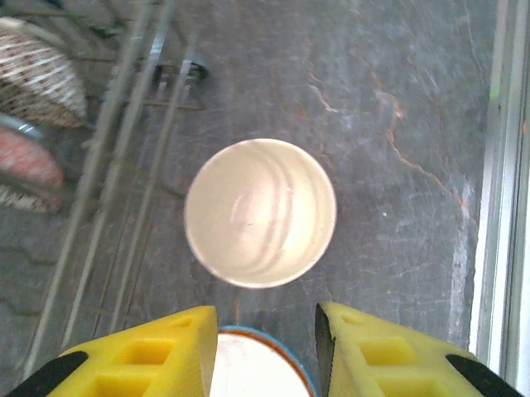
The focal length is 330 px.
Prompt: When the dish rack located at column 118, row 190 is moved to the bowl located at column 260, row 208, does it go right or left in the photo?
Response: right

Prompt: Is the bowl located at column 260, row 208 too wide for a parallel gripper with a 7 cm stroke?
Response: yes

